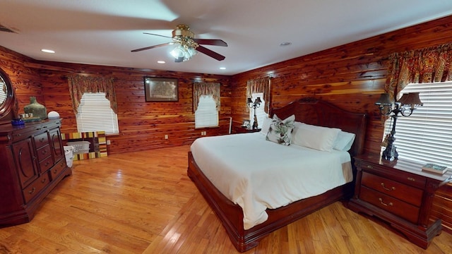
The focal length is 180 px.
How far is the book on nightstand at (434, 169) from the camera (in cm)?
182.3
